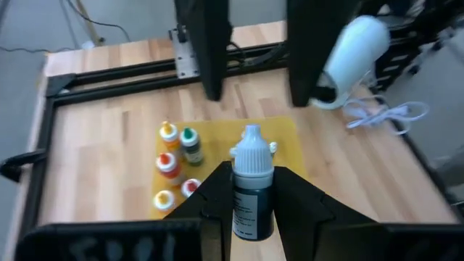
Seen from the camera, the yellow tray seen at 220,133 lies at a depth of 50.0 cm.
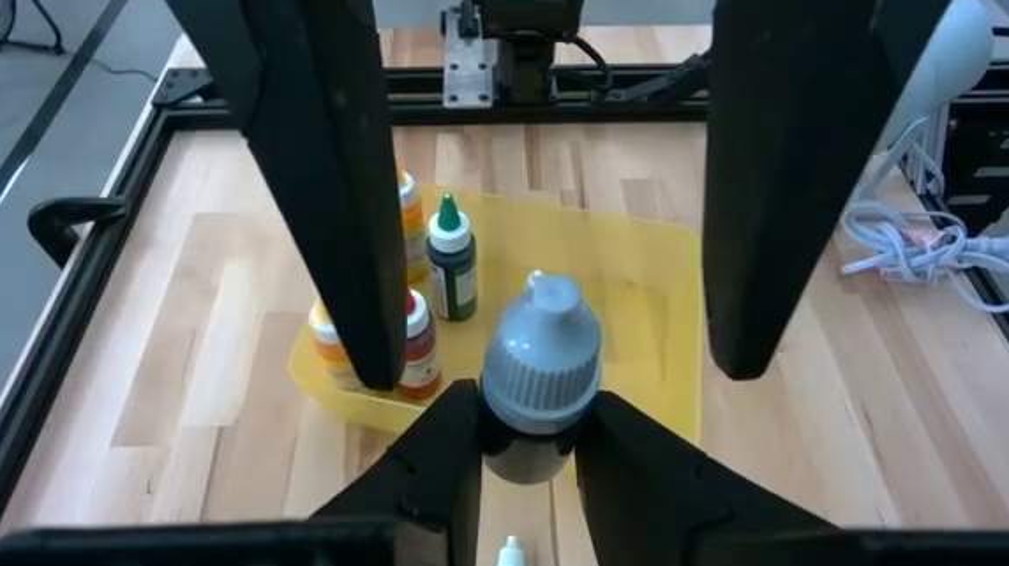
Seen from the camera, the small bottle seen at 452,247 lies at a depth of 38.4 cm.
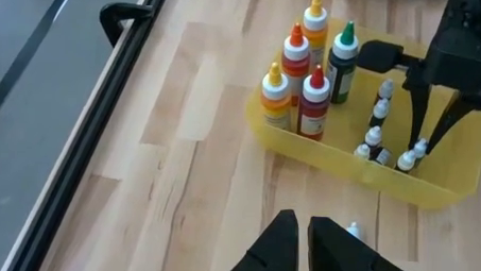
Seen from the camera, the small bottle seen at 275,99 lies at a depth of 36.4 cm.
